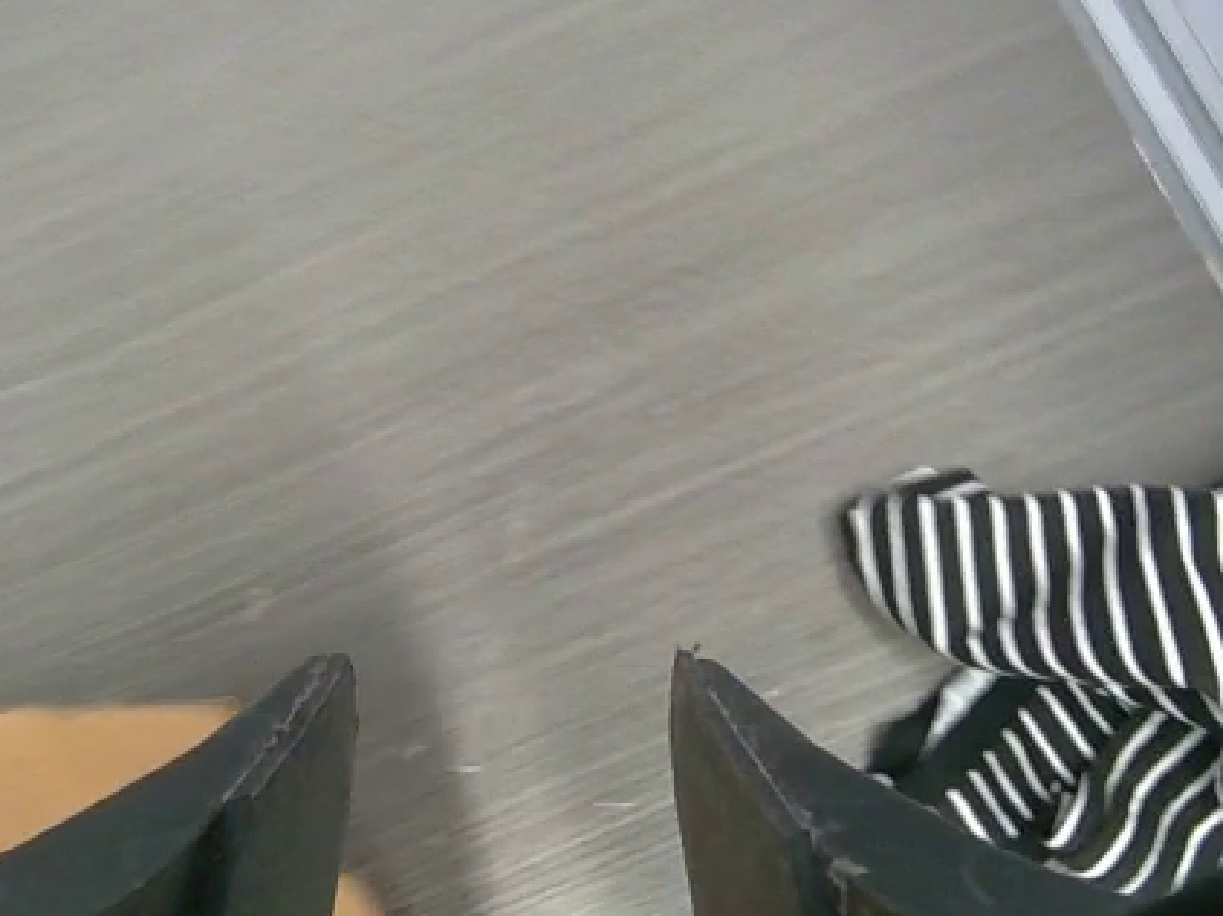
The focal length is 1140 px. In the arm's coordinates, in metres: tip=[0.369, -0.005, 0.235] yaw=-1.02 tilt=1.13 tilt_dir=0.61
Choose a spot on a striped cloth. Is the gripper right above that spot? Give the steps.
Striped cloth: at (1212, 677)
Spot straight below the gripper: (600, 764)
Error right in the image ≈ 0.166 m
Error up in the image ≈ 0.019 m
Image right, in the arm's axes = (cos(yaw), sin(yaw)) = (cos(-1.02), sin(-1.02)) = (0.523, -0.852)
Image up, in the arm's axes = (-sin(yaw), cos(yaw)) = (0.852, 0.523)
Move = error right × image right + error up × image up = 0.166 × (0.523, -0.852) + 0.019 × (0.852, 0.523) = (0.103, -0.131) m
Target = tip + move = (0.369, -0.005) + (0.103, -0.131) = (0.472, -0.136) m
Length of the move = √(0.103² + (-0.131)²) = 0.167 m
Lined up (within 0.02 m)? 0.167 ≥ 0.02, so no
